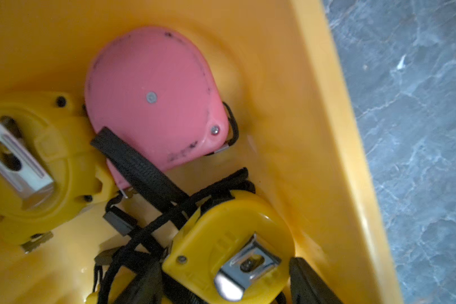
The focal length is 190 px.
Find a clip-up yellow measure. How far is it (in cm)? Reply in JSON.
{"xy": [233, 245], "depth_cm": 8.2}
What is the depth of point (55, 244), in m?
0.113
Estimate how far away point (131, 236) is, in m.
0.107
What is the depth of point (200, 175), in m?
0.108
